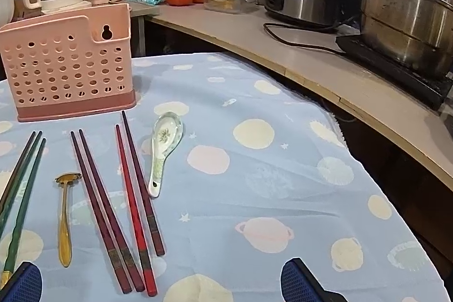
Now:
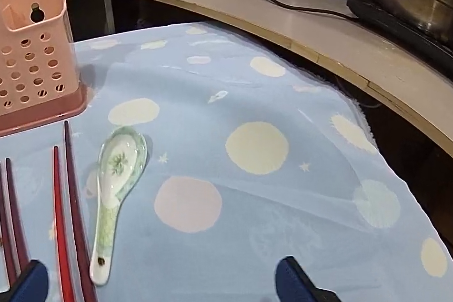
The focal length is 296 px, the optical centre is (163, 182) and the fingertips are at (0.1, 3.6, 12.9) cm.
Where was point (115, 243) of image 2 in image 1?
[163, 176]
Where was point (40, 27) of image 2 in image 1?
[115, 42]
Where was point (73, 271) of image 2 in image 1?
[135, 190]
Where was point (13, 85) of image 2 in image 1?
[88, 80]
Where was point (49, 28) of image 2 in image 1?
[121, 45]
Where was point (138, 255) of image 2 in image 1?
[178, 183]
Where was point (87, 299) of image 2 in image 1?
[146, 203]
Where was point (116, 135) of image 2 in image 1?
[164, 117]
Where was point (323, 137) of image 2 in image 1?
[299, 131]
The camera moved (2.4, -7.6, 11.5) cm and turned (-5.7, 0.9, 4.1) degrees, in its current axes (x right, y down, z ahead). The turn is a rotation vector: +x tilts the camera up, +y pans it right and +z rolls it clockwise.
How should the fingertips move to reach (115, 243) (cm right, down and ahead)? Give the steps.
Match in image 1: (163, 176)
Lens distortion: small
Without the rotation = (163, 176) rotated by (5.7, -0.9, -4.1) degrees = (157, 147)
Parallax in y = 147 - 243 = -96 px
Pixels from centre = 147 - 182 = -35 px
Depth = (focal length · move down - pixels from centre · move ahead) / parallax = (296 · (-7.6) - (-35) · 11.5) / (-96) = (-2249.6 - (-402.5)) / (-96) = -1847.1 / (-96) = 19.2 cm
Right of the camera = (x - centre x) · depth / focal length = (115 - 163) · 19.2 / 296 = -3.1 cm
Down from the camera = (y - centre y) · depth / focal length = (243 - 182) · 19.2 / 296 = 4.0 cm
Offset = (right, down, depth) - fingertips = (-3.1, 4.0, 19.2) - (0.1, 3.6, 12.9) = (-3.2, 0.4, 6.3) cm
Between the fingers? no
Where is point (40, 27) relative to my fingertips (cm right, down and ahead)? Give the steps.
Match in image 1: (115, 42)
Lens distortion: too large to triangulate
Depth by eye ≈ 21.5 cm
Right of the camera ≈ -10.7 cm
Down from the camera ≈ -13.5 cm
Offset = (right, down, depth) - fingertips = (-10.7, -13.5, 21.5) - (0.1, 3.6, 12.9) = (-10.8, -17.1, 8.6) cm
Between the fingers? no
